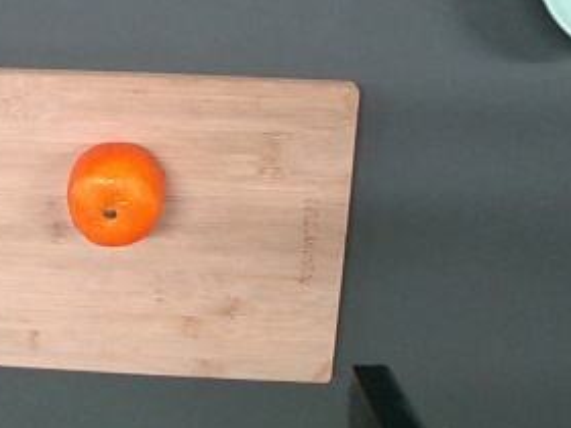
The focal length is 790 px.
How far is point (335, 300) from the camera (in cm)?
59.3
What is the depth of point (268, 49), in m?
0.555
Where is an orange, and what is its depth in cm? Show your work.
Position in the image: (117, 182)
Opposite edges: (116, 143), (116, 245)
Size in pixels = 245 - 143 = 102 px
True size ≈ 6.9 cm
Depth = focal length * true size / size in pixels = 790 * 6.9 / 102 = 53.4 cm
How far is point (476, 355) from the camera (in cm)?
61.1
